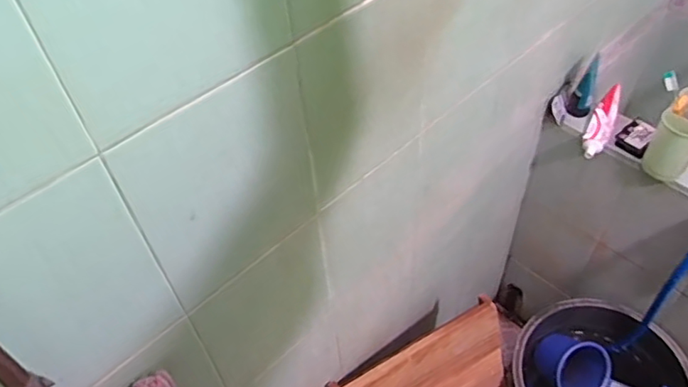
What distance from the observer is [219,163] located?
1.811ft

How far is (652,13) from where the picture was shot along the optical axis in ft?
4.78

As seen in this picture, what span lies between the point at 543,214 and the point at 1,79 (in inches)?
49.83

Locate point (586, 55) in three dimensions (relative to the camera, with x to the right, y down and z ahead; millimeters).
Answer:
(521, -296, 1188)

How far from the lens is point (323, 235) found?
30.48 inches

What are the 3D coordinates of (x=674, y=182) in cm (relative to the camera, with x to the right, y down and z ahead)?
(64.2, -2.1, 106.5)

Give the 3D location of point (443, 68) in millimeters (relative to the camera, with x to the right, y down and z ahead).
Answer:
(137, -170, 761)

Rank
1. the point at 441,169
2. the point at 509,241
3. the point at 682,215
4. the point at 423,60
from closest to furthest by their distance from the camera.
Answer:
1. the point at 423,60
2. the point at 441,169
3. the point at 682,215
4. the point at 509,241

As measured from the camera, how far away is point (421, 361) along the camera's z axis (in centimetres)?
111.2

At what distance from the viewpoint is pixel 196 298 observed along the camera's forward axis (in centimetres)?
64.3

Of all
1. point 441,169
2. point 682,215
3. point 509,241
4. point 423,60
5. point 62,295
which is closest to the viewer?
point 62,295

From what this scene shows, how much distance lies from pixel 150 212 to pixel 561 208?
3.547 ft

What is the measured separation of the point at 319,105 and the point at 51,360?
35.9 cm

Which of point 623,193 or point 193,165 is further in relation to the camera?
point 623,193

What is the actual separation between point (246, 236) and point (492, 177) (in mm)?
661

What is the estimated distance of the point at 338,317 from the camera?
38.31 inches

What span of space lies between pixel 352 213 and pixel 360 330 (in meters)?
0.36

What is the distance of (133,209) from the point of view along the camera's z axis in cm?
50.7

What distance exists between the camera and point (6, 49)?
0.36m

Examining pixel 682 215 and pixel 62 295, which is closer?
pixel 62 295

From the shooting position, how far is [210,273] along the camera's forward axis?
2.089 feet

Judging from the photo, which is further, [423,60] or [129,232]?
[423,60]

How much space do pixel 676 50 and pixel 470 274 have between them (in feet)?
2.75
